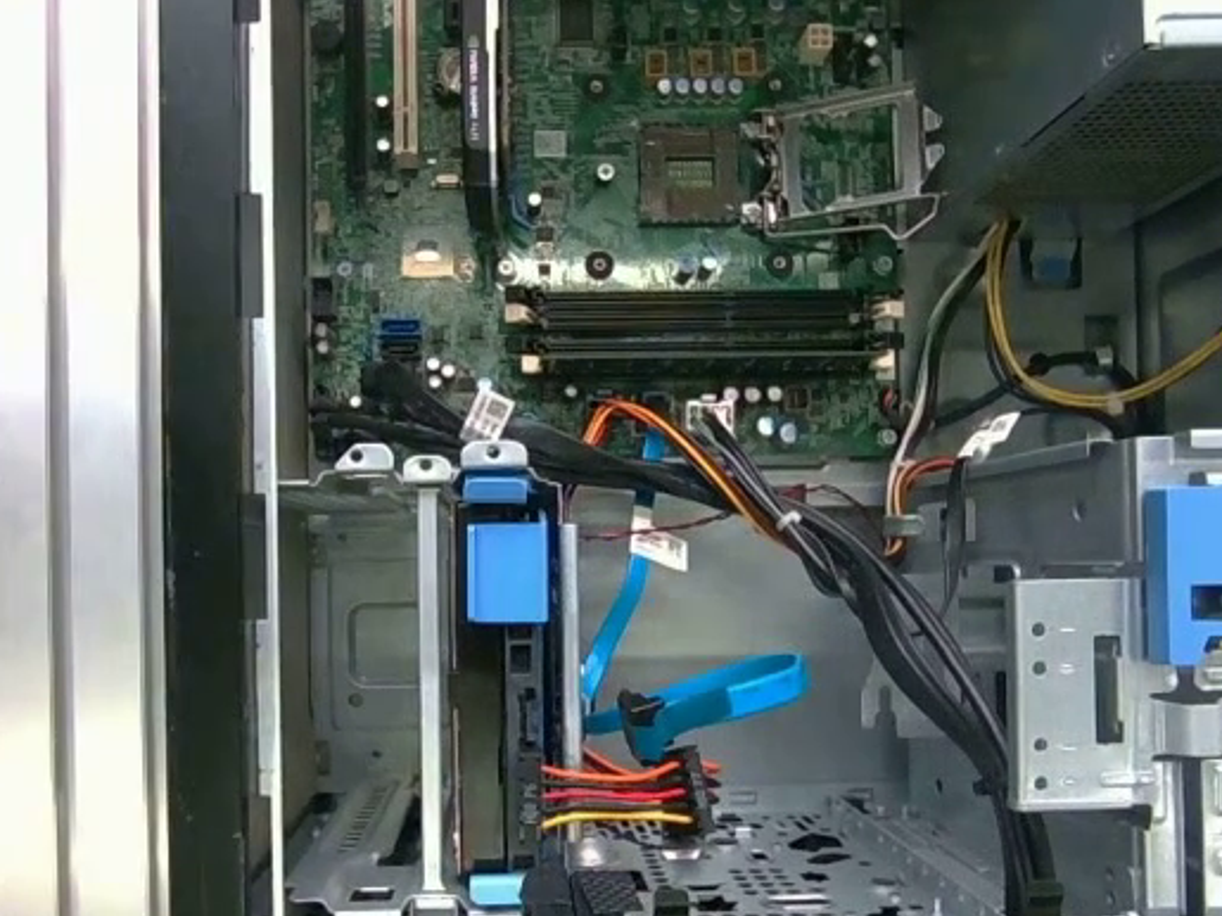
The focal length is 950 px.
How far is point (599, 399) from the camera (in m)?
0.378
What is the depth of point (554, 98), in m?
0.392
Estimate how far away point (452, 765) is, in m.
0.254
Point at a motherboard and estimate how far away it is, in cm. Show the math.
Location: (599, 183)
Endpoints: (311, 212), (890, 219)
Apparent span = √((890 − 311)² + (219 − 212)²) = 579 px
True span ≈ 23.7 cm
Distance = focal length × true span ÷ apparent span = 950 × 23.7 ÷ 579 = 38.9 cm
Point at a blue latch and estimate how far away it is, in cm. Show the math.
Location: (1211, 535)
Endpoints: (1210, 487), (1210, 641)
Apparent span = 641 − 487 = 154 px
True span ≈ 3.9 cm
Distance = focal length × true span ÷ apparent span = 950 × 3.9 ÷ 154 = 24.1 cm
